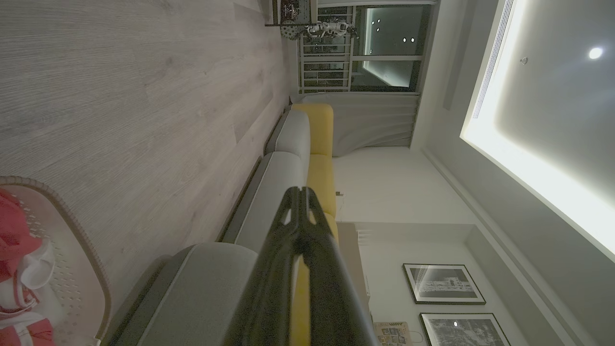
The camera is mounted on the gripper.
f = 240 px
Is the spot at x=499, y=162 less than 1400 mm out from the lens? no
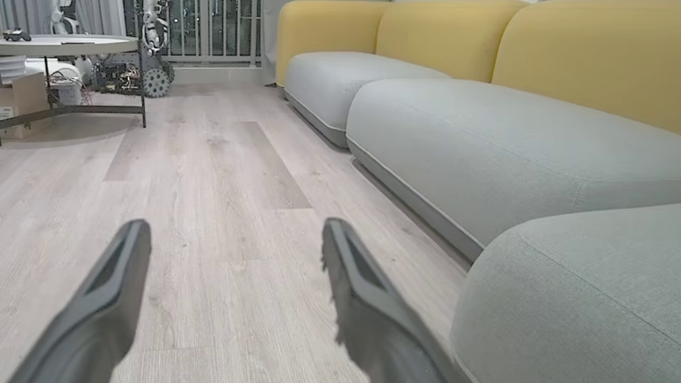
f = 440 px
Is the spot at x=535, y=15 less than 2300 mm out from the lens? yes
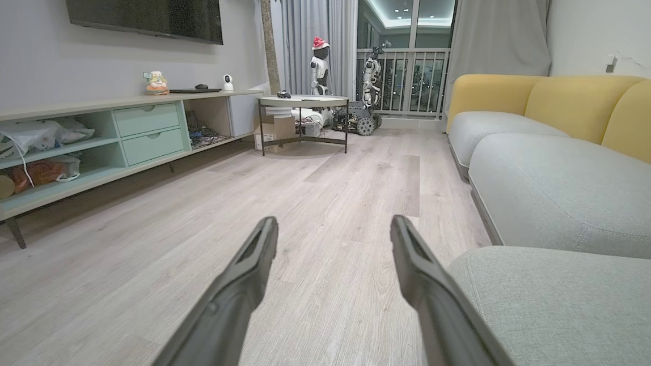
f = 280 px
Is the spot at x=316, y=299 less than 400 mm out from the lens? no
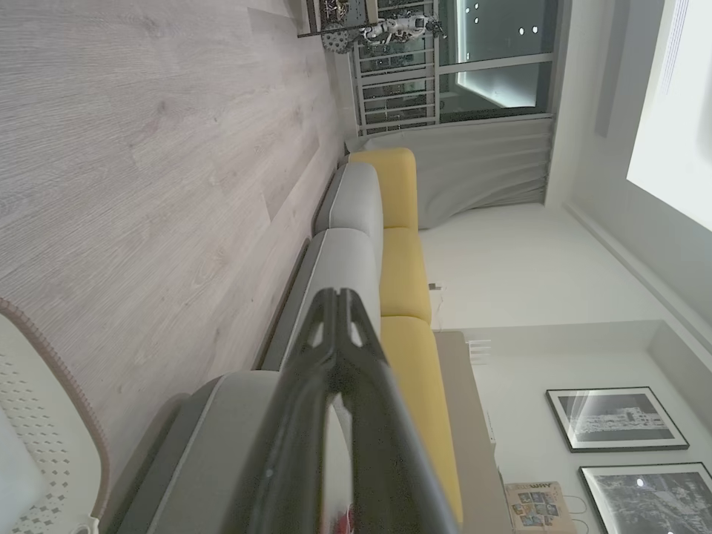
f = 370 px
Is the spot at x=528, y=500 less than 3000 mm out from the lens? yes
